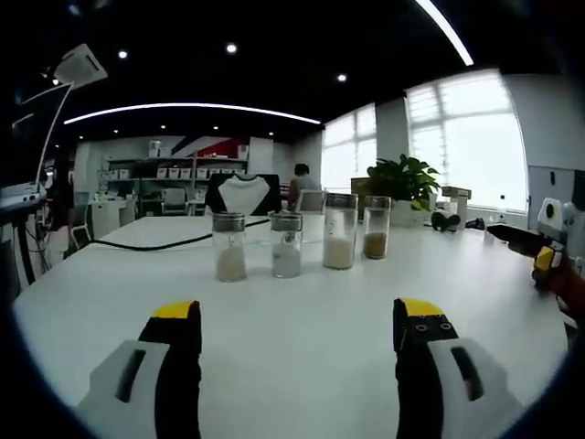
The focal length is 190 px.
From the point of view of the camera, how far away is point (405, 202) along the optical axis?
2.635 ft

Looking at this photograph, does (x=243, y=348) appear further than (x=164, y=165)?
No

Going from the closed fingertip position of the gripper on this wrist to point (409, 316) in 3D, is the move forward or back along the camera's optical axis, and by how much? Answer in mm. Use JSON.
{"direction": "back", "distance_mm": 49}

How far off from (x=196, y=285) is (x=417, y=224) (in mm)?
921

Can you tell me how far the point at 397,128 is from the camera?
2.436 m

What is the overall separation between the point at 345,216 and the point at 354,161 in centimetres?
345.8

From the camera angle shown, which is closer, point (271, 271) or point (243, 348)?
point (243, 348)

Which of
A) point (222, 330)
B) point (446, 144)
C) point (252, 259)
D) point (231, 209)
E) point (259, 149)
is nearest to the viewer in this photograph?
point (222, 330)

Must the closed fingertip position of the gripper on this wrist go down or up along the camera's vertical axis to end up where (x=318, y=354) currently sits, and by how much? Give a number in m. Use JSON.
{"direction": "down", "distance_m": 0.052}

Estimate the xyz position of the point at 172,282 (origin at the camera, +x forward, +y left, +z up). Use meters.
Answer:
(0.202, 0.165, -0.084)

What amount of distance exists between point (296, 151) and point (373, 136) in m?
2.957

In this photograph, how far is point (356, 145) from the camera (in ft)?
10.971

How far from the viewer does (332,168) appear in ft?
13.310

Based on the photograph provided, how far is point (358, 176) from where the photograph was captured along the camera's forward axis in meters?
3.341

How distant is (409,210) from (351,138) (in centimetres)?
312.3

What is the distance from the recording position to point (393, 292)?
215mm

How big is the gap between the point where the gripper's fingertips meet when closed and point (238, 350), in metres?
0.066

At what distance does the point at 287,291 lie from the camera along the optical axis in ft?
0.727

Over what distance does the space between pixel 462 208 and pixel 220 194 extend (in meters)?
1.417

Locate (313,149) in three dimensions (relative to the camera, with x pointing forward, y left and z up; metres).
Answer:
(4.721, -0.374, 1.761)

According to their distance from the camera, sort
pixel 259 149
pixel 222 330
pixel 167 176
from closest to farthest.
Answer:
pixel 222 330
pixel 167 176
pixel 259 149

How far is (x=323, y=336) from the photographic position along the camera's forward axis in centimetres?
14.0

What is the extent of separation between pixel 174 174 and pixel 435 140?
17.670 ft

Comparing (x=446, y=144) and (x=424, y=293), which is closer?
(x=424, y=293)

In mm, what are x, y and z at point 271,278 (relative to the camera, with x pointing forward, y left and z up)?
(258, 37, -84)

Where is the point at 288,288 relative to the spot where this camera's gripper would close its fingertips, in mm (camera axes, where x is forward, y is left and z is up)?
(105, 10, -38)

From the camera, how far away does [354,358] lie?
0.110 meters
